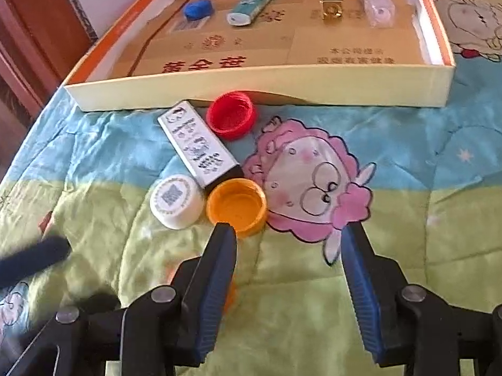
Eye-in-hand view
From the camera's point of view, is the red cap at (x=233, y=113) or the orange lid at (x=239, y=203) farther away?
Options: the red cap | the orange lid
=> the red cap
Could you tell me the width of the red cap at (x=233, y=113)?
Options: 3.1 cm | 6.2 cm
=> 3.1 cm
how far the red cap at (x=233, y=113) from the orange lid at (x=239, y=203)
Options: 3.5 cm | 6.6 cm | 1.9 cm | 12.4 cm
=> 6.6 cm
